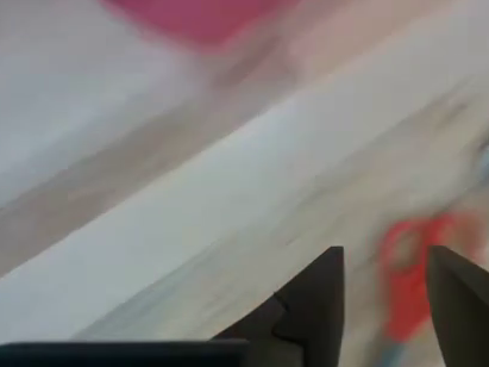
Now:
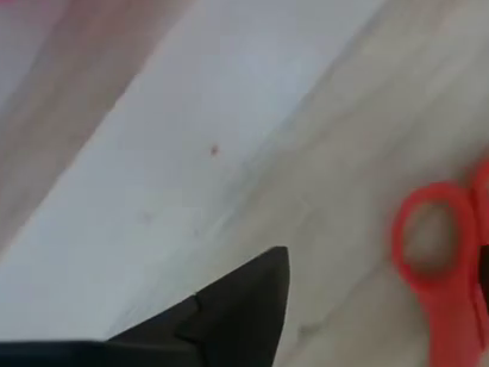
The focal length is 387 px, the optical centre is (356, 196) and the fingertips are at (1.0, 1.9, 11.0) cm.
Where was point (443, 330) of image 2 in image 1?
[399, 307]
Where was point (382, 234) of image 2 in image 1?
[374, 243]
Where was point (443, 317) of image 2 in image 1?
[400, 299]
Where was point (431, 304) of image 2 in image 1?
[395, 290]
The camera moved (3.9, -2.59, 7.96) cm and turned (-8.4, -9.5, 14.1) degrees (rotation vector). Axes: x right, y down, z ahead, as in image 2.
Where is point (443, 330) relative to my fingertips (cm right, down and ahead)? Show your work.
In image 1: (399, 307)
Lens distortion: small
Without the rotation = (399, 307) rotated by (8.4, 9.5, -14.1) degrees = (482, 229)
Parallax in y = 229 - 330 = -101 px
Pixels from centre = 229 - 196 = 33 px
Depth = (focal length × move down - pixels from centre × move ahead) / parallax = (387 × (-2.59) - 33 × 7.96) / (-101) = (-1002.33 - 262.68) / (-101) = -1265.01 / (-101) = 12.5 cm
Right of the camera = (x - centre x) × depth / focal length = (443 - 356) × 12.5 / 387 = 2.8 cm
Down from the camera = (y - centre y) × depth / focal length = (330 - 196) × 12.5 / 387 = 4.3 cm
Offset = (right, down, depth) - fingertips = (2.8, 4.3, 12.5) - (1.0, 1.9, 11.0) = (1.8, 2.4, 1.5) cm
Would the fingertips close on that exact spot? no
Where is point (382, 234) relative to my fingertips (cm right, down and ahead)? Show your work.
In image 1: (374, 243)
Lens distortion: small
Without the rotation = (374, 243) rotated by (8.4, 9.5, -14.1) degrees = (443, 173)
Parallax in x = 443 - 382 = 61 px
Pixels from centre = 443 - 356 = 87 px
Depth = (focal length × move right - pixels from centre × move ahead) / parallax = (387 × 3.9 - 87 × 7.96) / 61 = (1509.3 - 692.52) / 61 = 816.78 / 61 = 13.4 cm
Right of the camera = (x - centre x) × depth / focal length = (382 - 356) × 13.4 / 387 = 0.9 cm
Down from the camera = (y - centre y) × depth / focal length = (234 - 196) × 13.4 / 387 = 1.3 cm
Offset = (right, down, depth) - fingertips = (0.9, 1.3, 13.4) - (1.0, 1.9, 11.0) = (-0.1, -0.6, 2.4) cm
Would the fingertips close on that exact spot? no
